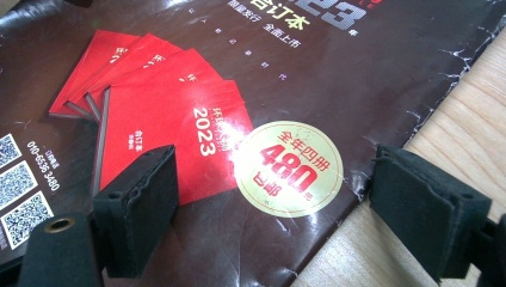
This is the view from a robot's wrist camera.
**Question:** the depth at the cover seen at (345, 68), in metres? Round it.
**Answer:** It's roughly 0.12 metres from the lens.

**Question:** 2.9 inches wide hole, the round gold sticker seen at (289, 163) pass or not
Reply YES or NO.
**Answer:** YES.

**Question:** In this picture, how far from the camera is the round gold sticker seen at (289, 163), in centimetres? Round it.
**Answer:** The round gold sticker seen at (289, 163) sits about 9 centimetres away.

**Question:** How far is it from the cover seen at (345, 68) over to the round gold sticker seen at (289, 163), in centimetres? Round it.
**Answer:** Roughly 5 centimetres in a straight line.

